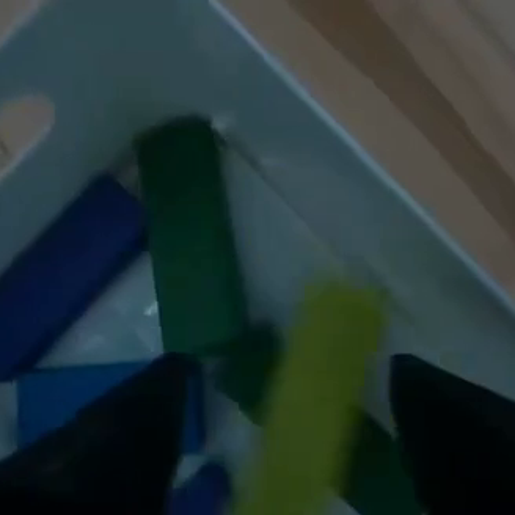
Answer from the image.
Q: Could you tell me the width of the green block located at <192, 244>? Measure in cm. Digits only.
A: 2.6
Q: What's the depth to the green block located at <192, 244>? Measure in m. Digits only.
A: 0.158
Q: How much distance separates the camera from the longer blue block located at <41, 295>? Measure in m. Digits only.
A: 0.170
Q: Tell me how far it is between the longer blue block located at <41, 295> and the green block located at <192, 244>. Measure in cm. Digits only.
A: 5.5
